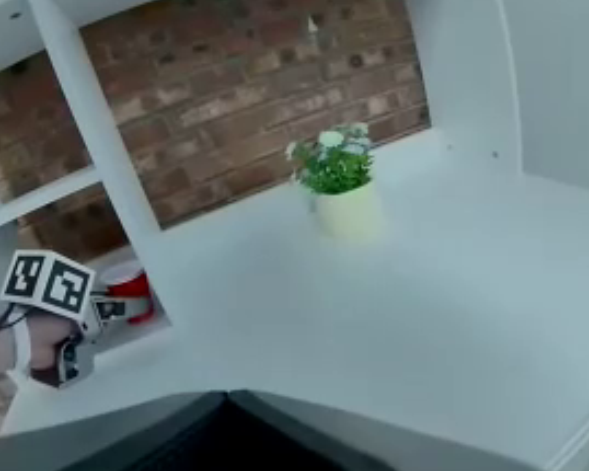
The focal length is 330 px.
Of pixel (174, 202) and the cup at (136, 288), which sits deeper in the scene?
Pixel (174, 202)
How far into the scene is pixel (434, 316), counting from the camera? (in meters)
0.381 meters
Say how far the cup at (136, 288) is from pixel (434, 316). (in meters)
0.404 meters
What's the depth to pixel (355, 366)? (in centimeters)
34.5 centimeters
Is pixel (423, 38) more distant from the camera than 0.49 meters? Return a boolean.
True
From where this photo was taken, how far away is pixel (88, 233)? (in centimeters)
64.2 centimeters
